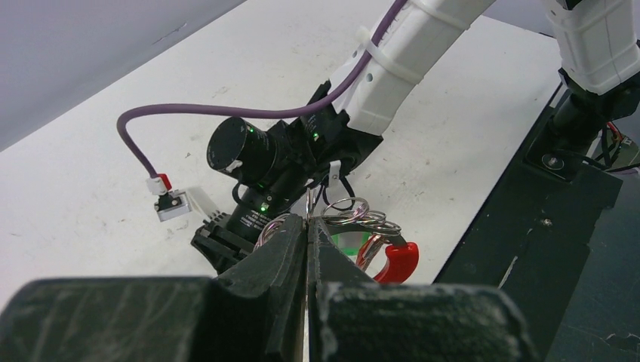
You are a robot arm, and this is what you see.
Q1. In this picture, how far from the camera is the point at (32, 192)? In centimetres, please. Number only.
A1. 52.1

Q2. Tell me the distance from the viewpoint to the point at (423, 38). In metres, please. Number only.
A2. 0.260

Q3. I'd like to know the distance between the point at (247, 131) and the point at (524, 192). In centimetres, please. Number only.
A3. 40.5

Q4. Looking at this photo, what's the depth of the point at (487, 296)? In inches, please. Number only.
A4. 1.3

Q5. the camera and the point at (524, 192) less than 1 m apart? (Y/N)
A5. Y.

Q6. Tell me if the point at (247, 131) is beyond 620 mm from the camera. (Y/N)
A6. N.

